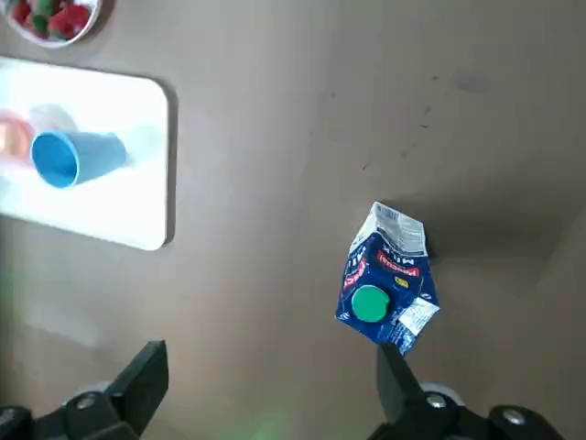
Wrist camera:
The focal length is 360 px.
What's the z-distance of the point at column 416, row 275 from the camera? 339 mm
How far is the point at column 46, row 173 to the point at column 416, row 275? 496 mm
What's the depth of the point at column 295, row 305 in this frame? 561 mm
